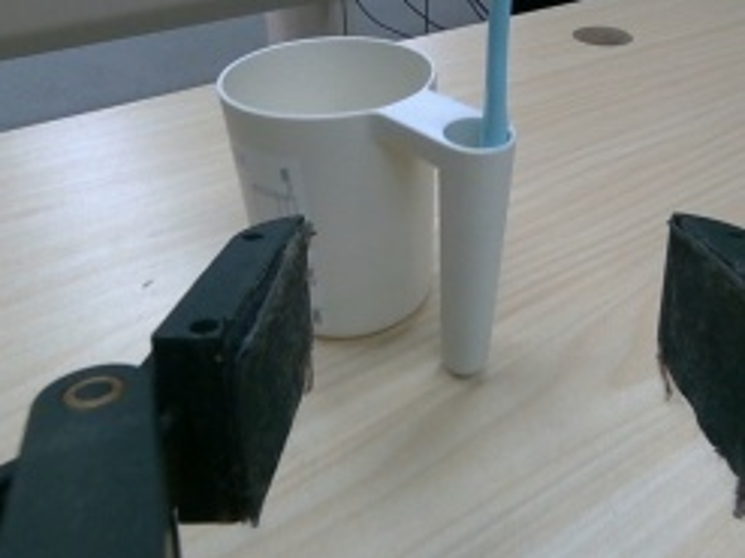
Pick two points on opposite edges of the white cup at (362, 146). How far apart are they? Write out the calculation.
Actual size ~ 11.6 cm
Opposite edges: (337, 335), (377, 39)
Apparent size = sqrt((377 - 337)**2 + (335 - 39)**2) = 299 px
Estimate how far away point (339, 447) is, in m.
0.216
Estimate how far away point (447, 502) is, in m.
0.200
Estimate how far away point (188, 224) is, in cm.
32.2
